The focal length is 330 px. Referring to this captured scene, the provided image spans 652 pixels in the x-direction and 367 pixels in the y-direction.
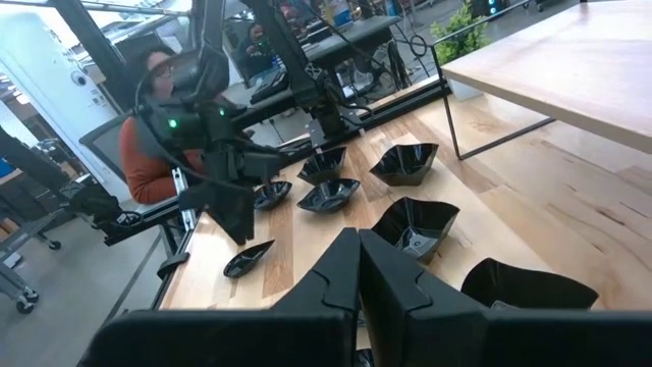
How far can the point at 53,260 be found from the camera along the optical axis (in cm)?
316.1

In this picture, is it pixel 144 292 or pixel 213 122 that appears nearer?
pixel 213 122

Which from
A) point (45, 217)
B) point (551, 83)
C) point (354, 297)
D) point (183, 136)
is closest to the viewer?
point (354, 297)

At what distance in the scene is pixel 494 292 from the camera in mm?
280

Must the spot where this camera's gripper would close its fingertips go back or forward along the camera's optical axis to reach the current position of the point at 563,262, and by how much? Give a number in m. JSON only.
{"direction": "forward", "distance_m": 0.192}

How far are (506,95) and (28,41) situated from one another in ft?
13.375

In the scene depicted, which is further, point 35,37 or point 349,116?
point 35,37

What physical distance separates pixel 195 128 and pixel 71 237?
4.072 metres

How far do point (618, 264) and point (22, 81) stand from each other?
4.145 metres

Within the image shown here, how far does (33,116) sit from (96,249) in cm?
155.9

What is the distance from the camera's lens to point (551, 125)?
19.13 inches

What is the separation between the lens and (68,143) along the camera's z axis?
3.242m

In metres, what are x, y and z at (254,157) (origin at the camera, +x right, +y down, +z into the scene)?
(-0.101, -0.039, 0.465)

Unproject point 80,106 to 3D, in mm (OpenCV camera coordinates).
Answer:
(-2419, -777, 3246)

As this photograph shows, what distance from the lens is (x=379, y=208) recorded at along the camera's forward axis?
19.01 inches

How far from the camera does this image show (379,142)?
67.3 centimetres

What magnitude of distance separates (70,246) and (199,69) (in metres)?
3.863

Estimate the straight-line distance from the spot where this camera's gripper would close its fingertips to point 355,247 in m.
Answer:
0.020

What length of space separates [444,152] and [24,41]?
3.956 metres

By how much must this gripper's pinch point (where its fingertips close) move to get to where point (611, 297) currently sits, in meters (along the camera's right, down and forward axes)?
(0.215, 0.070, 0.151)

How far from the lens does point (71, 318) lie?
84.36 inches

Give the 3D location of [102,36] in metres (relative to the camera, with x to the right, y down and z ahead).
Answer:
(-0.409, -0.272, 0.602)

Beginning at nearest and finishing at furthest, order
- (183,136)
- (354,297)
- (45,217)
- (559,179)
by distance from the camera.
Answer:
1. (354,297)
2. (559,179)
3. (183,136)
4. (45,217)

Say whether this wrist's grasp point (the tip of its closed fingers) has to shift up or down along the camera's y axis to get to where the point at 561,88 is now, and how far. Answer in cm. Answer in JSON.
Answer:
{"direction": "up", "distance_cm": 9.5}

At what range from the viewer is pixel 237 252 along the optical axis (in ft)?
1.752

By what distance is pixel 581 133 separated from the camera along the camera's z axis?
17.52 inches

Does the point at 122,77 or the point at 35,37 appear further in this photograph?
the point at 35,37
